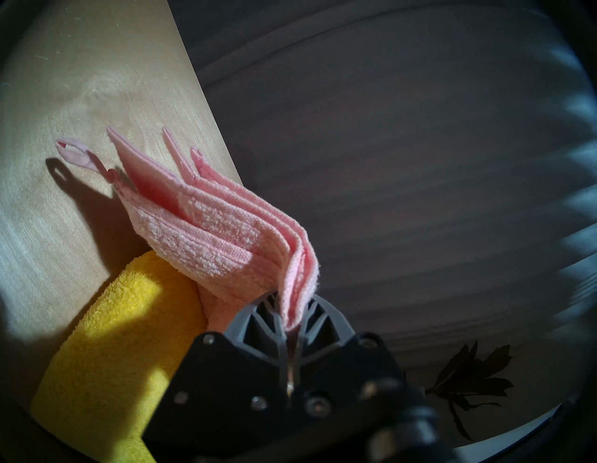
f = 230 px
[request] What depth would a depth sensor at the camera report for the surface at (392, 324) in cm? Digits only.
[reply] 116.3
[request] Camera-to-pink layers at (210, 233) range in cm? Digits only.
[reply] 13.8
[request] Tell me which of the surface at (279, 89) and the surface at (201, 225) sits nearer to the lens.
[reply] surface at (201, 225)
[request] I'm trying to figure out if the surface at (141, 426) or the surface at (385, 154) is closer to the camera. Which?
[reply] surface at (141, 426)
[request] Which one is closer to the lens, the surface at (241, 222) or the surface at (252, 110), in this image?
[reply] surface at (241, 222)
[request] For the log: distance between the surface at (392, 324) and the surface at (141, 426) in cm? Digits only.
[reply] 128.3
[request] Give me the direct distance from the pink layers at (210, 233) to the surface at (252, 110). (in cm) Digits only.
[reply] 83.3
